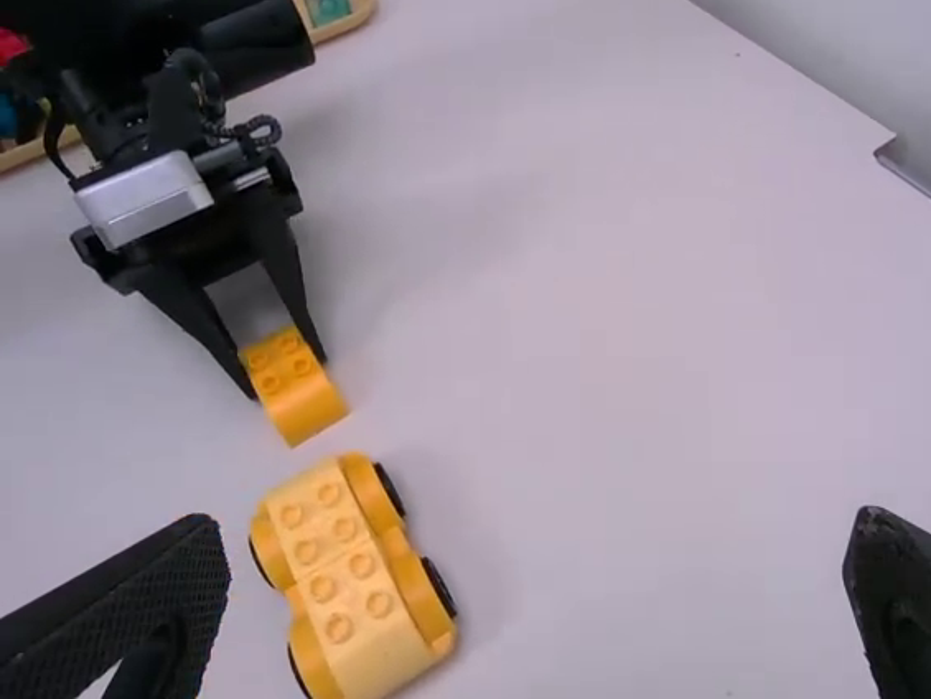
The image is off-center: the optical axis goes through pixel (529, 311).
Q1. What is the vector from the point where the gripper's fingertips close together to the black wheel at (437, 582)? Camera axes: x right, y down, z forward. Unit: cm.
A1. (-3.7, 7.4, 16.2)

